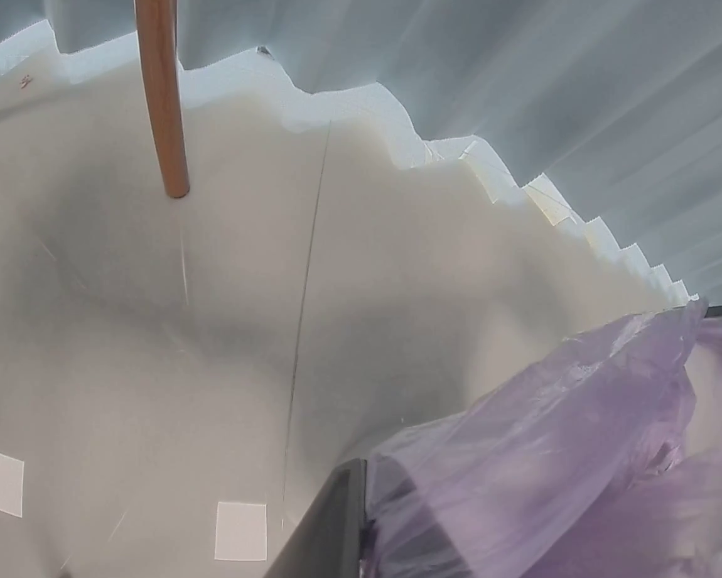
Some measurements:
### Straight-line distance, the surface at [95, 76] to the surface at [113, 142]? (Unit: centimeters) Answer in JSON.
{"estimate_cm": 15.0}

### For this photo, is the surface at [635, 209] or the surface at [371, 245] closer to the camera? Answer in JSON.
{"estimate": "surface at [371, 245]"}

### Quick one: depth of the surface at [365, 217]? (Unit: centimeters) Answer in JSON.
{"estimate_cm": 43.8}

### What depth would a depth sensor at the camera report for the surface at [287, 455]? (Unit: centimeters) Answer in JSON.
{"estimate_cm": 29.4}

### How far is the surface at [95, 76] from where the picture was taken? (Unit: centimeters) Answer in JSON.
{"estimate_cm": 34.1}

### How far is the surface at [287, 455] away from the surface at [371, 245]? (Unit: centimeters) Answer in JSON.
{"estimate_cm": 27.0}

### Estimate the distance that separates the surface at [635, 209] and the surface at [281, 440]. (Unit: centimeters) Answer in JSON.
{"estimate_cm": 87.8}

